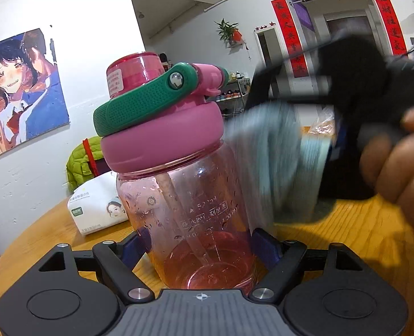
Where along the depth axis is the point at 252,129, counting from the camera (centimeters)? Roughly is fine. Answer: 12 centimeters
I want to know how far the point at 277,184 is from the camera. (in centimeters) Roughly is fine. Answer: 13 centimeters
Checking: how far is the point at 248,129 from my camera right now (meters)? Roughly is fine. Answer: 0.12 meters
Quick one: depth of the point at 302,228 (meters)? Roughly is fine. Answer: 0.21 meters
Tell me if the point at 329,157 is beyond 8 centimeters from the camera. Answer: Yes
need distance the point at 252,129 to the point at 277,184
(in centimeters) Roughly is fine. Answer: 4 centimeters
